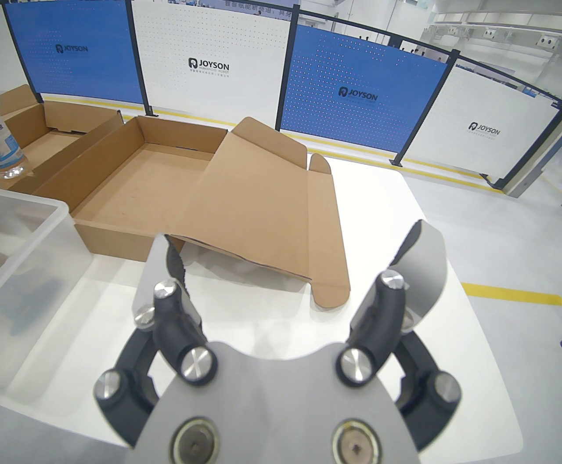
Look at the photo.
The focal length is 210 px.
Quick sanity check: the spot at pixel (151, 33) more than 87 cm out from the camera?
Yes
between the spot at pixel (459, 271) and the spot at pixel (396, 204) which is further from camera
The spot at pixel (459, 271)
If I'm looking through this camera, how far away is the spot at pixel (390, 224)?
44 cm
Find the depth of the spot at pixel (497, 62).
194 cm
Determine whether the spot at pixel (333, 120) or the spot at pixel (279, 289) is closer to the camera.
The spot at pixel (279, 289)
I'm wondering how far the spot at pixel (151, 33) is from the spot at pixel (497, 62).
348 cm
